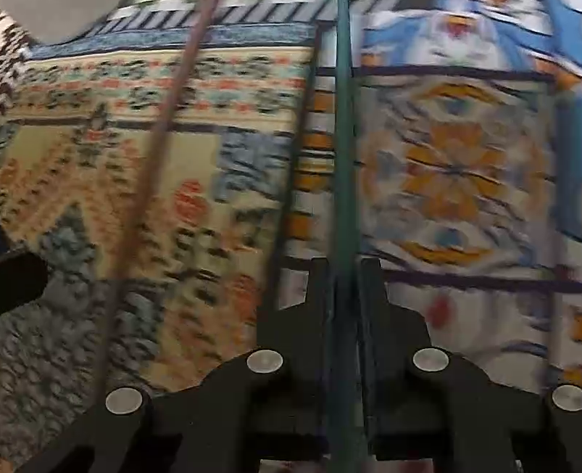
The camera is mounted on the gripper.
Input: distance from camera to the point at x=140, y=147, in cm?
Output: 16 cm
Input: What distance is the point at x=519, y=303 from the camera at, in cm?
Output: 11 cm
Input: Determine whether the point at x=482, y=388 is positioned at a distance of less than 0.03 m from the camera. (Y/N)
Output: N
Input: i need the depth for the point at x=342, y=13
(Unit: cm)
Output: 14 cm
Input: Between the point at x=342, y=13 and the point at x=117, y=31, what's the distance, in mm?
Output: 108 mm
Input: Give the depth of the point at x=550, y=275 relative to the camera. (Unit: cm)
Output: 11 cm
